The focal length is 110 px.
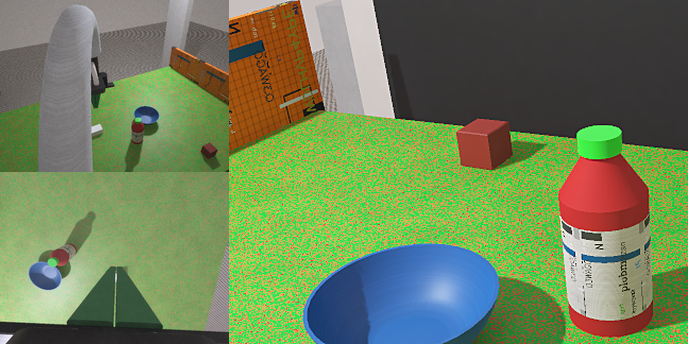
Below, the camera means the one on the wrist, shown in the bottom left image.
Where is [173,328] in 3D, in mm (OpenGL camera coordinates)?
(353, -420, -659)

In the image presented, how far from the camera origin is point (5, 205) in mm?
438

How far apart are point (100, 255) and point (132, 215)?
0.219 metres

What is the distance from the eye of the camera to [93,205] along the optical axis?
1.425 ft

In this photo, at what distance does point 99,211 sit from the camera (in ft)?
1.450

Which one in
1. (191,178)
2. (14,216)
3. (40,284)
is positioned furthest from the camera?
(40,284)

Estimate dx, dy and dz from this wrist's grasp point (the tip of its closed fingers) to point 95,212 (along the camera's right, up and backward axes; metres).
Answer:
(-0.077, 0.196, -0.313)

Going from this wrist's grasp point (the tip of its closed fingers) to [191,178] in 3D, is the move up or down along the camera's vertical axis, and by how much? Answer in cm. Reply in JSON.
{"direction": "up", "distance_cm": 30.3}

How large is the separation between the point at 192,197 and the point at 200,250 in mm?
226

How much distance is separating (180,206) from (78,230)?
42.2 cm

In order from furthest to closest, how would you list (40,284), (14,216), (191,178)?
(40,284) > (14,216) > (191,178)

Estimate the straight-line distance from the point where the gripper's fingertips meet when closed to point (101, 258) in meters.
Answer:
0.385

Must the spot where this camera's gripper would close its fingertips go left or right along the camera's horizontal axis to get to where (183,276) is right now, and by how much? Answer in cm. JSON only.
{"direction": "right", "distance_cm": 33.7}

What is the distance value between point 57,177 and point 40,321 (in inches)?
29.52

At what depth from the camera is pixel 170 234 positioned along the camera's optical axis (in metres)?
0.471

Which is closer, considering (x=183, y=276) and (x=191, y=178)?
(x=191, y=178)

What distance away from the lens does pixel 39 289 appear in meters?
0.573

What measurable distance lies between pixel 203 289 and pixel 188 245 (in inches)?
10.63

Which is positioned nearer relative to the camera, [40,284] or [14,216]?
[14,216]

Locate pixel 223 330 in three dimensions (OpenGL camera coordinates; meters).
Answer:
(1.888, -1.250, -1.914)

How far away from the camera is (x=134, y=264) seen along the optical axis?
0.519 m

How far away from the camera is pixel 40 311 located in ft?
2.045

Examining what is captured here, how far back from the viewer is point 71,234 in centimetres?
47.5

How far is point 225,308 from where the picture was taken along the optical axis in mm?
1755

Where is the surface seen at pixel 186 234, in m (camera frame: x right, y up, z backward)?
(0.308, 0.102, -0.470)

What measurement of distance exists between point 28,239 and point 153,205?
54.8 cm
